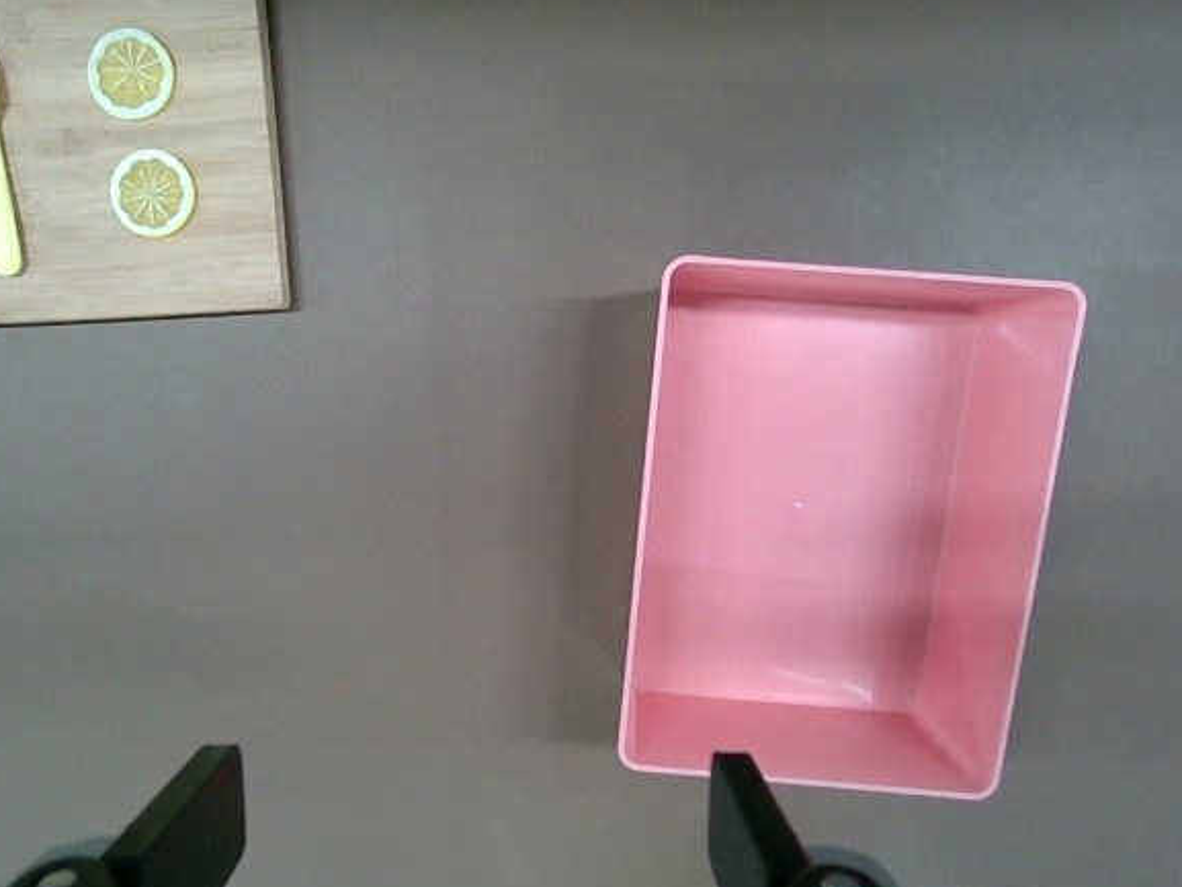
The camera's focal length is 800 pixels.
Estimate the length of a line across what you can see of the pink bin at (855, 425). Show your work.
True size: about 25.1 cm
Edges: (642, 507), (1040, 544)
Apparent size = sqrt((1040 - 642)^2 + (544 - 507)^2) = 400 px
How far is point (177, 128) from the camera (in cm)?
54.7
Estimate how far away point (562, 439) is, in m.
0.578
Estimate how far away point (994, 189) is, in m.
0.534
